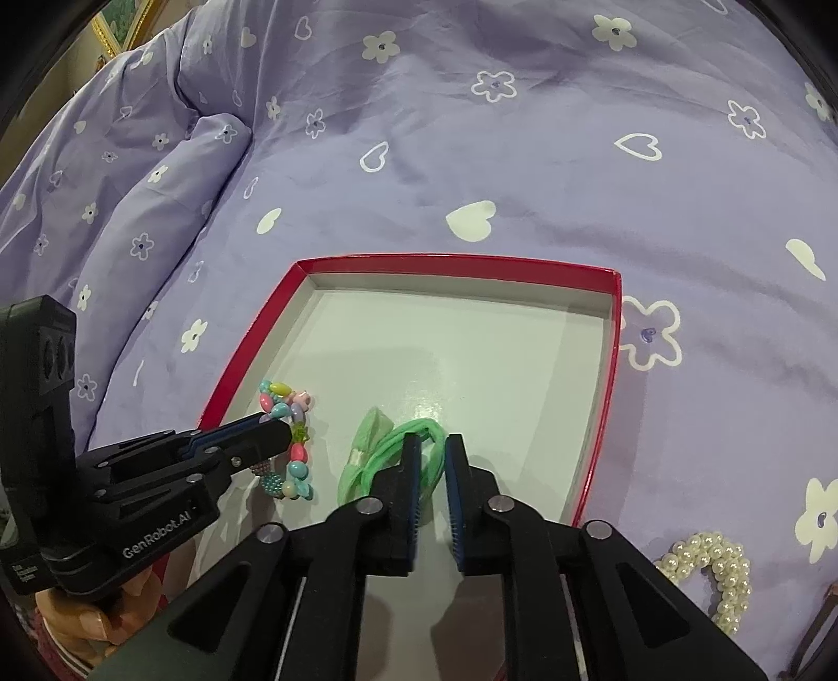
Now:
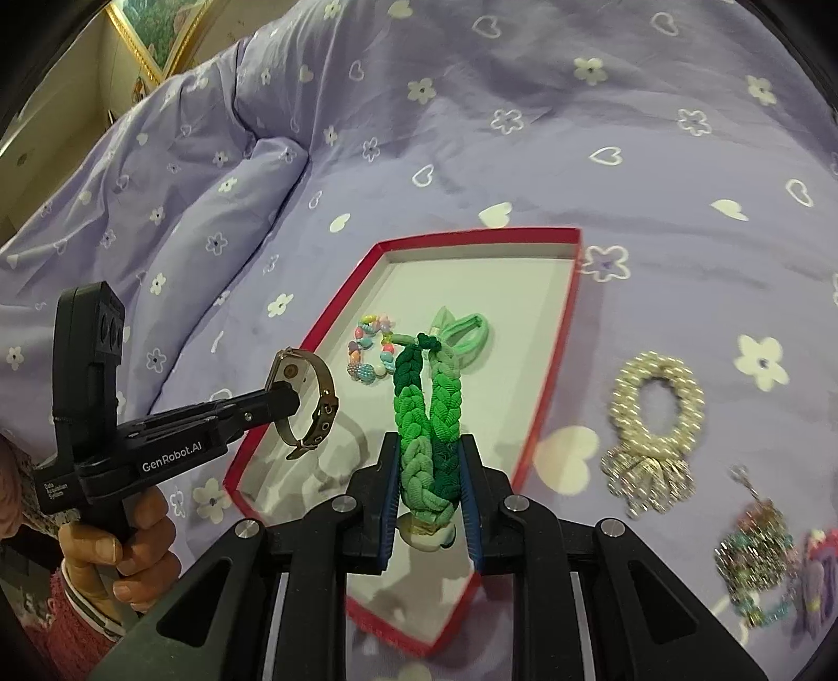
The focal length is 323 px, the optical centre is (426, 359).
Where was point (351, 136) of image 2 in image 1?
[294, 108]
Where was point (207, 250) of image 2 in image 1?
[132, 255]
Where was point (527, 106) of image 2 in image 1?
[524, 68]
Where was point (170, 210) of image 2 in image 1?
[103, 205]
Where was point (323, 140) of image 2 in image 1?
[266, 114]
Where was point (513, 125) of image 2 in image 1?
[502, 91]
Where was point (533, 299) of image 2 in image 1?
[526, 395]
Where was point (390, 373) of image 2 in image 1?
[302, 496]
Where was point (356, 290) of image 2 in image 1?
[266, 336]
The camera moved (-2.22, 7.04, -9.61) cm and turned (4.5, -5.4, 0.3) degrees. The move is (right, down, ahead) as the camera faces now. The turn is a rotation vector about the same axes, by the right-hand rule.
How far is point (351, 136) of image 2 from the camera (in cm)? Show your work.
In image 1: (294, 108)
Lens distortion: too large to triangulate
Estimated depth ~ 46.1 cm
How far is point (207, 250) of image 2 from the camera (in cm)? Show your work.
In image 1: (132, 255)
Lens distortion: too large to triangulate
Estimated depth ~ 47.9 cm
